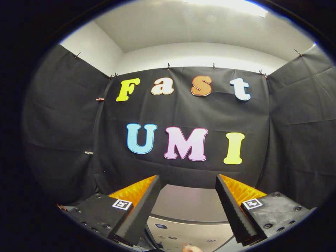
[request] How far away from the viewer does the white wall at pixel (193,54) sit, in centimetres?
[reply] 125.8
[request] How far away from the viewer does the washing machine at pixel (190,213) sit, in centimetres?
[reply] 27.9
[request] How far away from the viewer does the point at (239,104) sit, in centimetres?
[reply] 85.6
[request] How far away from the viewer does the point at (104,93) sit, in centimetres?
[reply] 137.4
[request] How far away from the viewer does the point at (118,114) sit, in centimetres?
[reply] 119.2
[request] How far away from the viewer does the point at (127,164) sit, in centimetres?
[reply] 102.0
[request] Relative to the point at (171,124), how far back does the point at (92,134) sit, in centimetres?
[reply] 19.1
